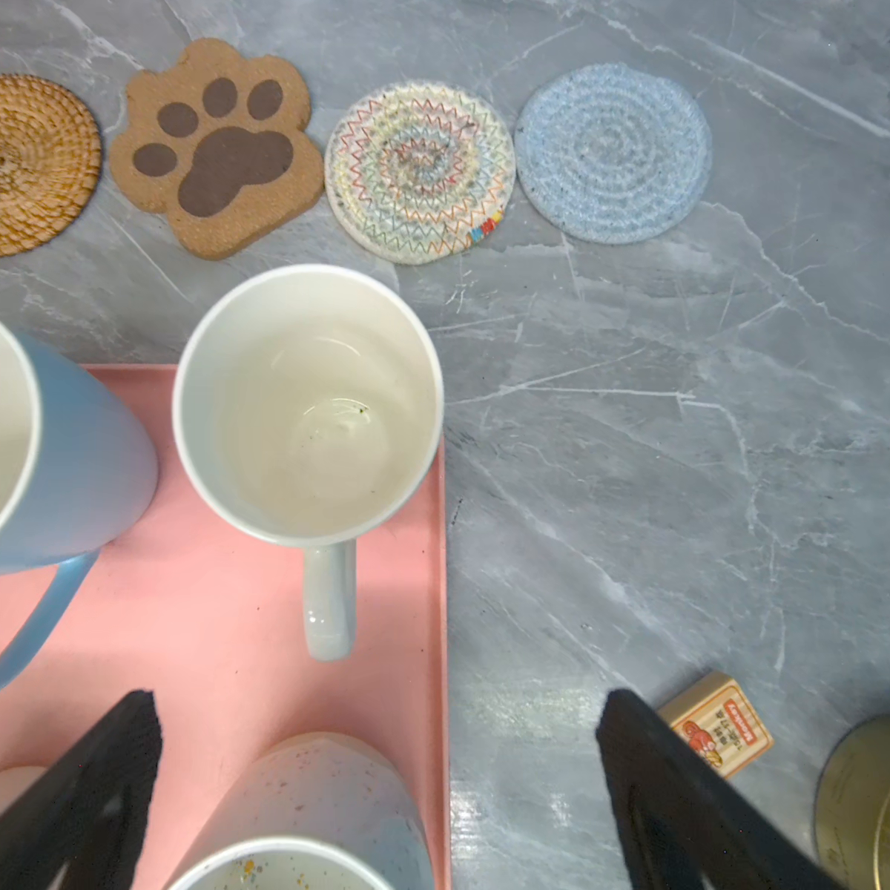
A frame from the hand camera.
### Q: in the gripper's own frame, how should the end effector translate to align with the pale-blue coaster at (614, 134)?
131 millimeters to the right, 100 millimeters up

### What is the current distance between the fingertips and the paw coaster at (213, 159)?
around 282 millimeters

### Say how far the tool tip is from the plain white cup at (302, 437).
around 166 millimeters

### how far ahead along the gripper direction is the pale-blue coaster at (614, 134)
around 256 millimeters

